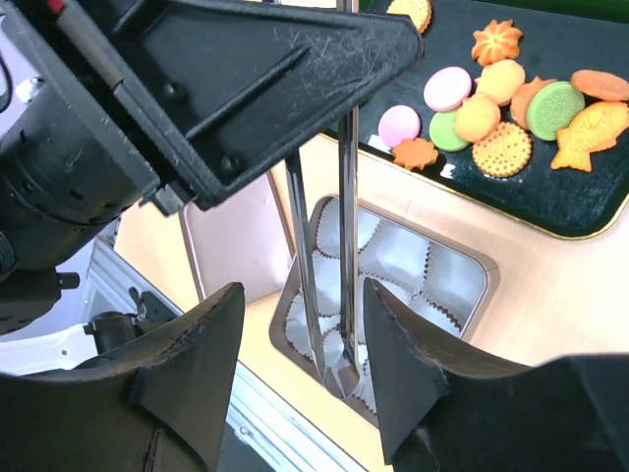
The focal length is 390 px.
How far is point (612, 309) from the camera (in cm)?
30.2
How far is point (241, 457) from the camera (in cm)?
53.3
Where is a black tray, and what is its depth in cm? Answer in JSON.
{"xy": [566, 202], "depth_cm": 31.8}
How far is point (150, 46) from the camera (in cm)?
12.8
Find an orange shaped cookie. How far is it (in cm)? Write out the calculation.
Pixel: (595, 128)
Edge pixels: (572, 120), (604, 149)
Apparent size = sqrt((604 - 572)^2 + (149 - 120)^2) = 43 px
Physical size ≈ 3.3 cm
Distance from the camera = focal length * physical size / apparent size = 390 * 3.3 / 43 = 29.9 cm
